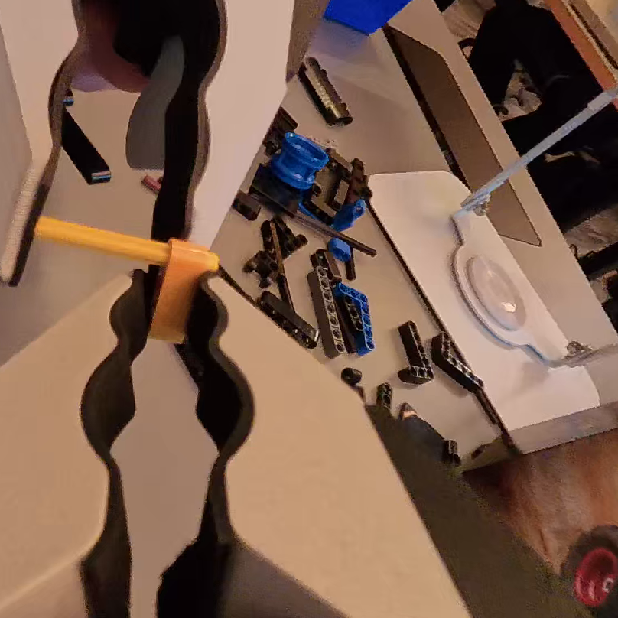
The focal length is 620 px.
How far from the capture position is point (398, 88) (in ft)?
2.00

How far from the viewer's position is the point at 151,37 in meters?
0.17

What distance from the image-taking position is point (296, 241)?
354 millimetres

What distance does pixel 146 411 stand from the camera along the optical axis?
9.35 inches

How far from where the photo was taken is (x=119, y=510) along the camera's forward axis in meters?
0.07

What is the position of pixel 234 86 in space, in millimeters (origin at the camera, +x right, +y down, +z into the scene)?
(-19, -50, 143)

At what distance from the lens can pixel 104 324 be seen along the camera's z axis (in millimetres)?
105

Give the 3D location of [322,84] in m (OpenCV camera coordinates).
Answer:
(0.003, -0.163, 0.477)

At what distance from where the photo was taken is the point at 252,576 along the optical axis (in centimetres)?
6.8

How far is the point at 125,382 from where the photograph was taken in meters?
0.10

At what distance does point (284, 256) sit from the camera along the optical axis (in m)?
0.35
